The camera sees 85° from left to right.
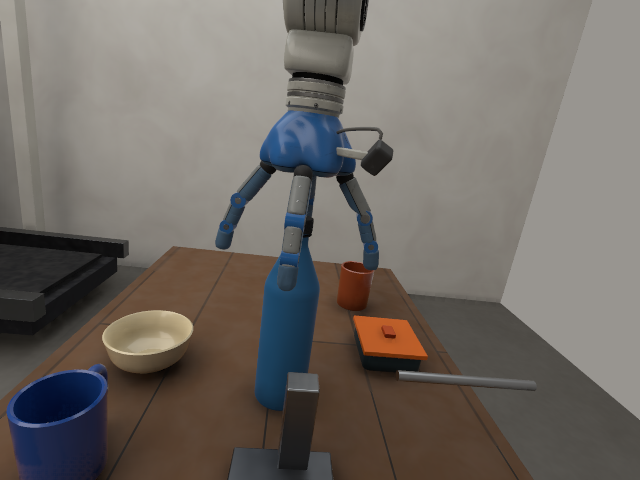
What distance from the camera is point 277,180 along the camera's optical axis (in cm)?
250.7

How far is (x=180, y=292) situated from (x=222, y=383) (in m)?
0.28

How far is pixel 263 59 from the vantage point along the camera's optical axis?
227.9cm

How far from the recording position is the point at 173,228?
8.412ft

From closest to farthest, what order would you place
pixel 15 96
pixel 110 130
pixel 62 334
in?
pixel 62 334 → pixel 15 96 → pixel 110 130

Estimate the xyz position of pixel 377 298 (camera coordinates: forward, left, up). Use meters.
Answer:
(0.790, -0.129, -0.132)

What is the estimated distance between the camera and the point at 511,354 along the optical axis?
2143 mm

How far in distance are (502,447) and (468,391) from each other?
0.319ft

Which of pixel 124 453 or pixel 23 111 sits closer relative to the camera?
pixel 124 453

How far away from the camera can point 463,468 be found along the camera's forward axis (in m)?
0.39

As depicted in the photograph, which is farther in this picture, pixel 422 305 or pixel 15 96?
pixel 422 305

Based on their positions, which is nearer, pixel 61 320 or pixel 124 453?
pixel 124 453

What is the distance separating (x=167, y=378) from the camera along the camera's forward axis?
1.517 feet

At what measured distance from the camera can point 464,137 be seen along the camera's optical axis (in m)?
2.50

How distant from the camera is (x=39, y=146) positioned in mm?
2352

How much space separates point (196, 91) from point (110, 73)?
0.54 meters

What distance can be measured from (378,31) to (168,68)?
1374 mm

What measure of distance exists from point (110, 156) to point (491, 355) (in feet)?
9.10

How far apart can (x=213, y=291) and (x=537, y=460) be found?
149.0 cm

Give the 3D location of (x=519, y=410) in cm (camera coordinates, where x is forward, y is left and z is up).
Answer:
(166.5, -94.5, -80.8)

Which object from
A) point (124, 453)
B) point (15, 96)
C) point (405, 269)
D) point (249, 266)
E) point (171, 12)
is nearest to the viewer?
point (124, 453)

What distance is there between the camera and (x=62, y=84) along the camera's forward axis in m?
2.25

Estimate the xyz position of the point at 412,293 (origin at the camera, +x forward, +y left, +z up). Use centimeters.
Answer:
(282.9, -74.4, -43.0)
